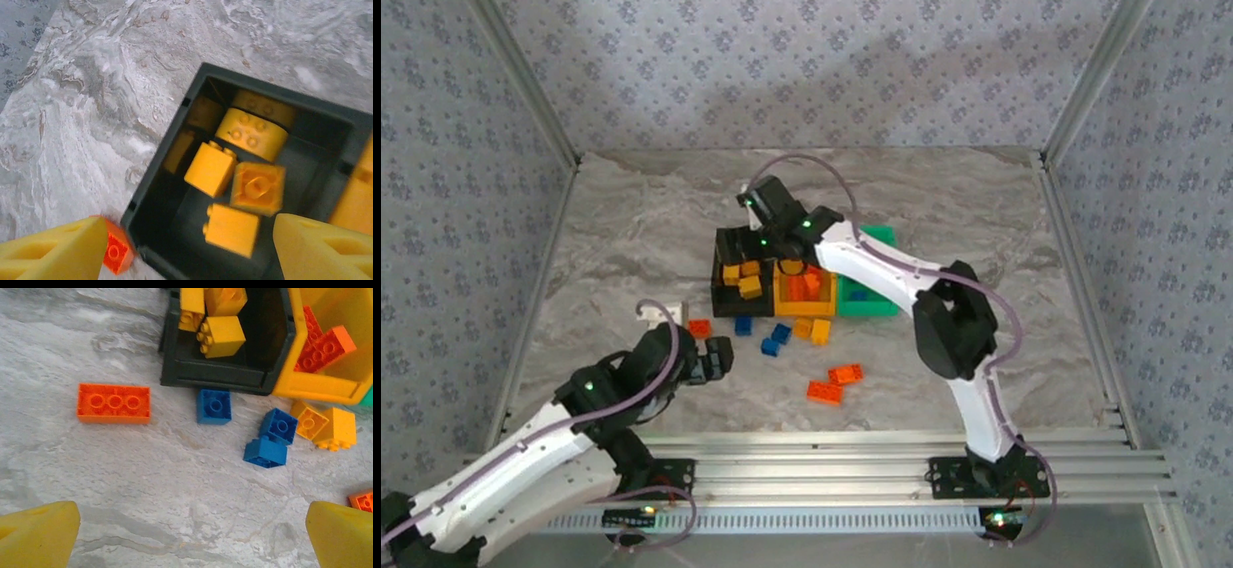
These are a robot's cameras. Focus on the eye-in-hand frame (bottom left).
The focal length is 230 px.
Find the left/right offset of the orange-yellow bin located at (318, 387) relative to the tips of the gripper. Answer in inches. right by 5.5
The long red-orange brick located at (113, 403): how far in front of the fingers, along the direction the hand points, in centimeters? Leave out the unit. 13.2
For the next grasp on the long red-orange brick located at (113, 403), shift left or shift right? left
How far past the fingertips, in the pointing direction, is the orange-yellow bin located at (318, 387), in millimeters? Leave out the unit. 179
